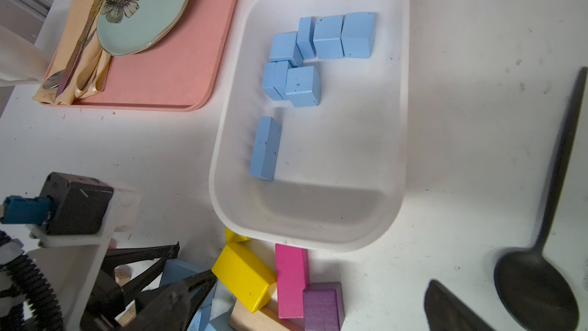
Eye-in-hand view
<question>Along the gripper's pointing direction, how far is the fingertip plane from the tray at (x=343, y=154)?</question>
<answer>It's 16.1 centimeters.</answer>
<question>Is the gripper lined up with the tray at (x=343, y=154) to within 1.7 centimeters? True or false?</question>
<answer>false</answer>
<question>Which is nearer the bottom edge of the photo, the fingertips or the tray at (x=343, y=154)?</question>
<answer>The fingertips are closer to the bottom edge than the tray at (x=343, y=154).</answer>
